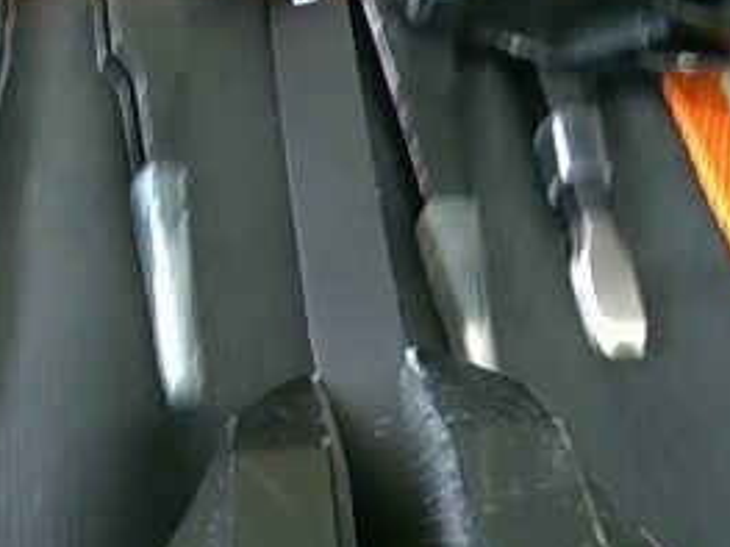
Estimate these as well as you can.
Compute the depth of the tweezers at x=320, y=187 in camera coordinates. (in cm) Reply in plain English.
The tweezers at x=320, y=187 appears at a camera distance of 10.9 cm.
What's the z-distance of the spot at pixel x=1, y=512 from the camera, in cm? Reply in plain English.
Along the camera's viewing axis, the spot at pixel x=1, y=512 is 9.3 cm out.
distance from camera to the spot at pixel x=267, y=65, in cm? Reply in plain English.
The distance between the lens and the spot at pixel x=267, y=65 is 11.6 cm.
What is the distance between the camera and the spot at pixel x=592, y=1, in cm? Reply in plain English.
Measured from the camera, the spot at pixel x=592, y=1 is 11.2 cm away.
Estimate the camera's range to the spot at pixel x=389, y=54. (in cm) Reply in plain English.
The estimated depth of the spot at pixel x=389, y=54 from the camera is 11.3 cm.
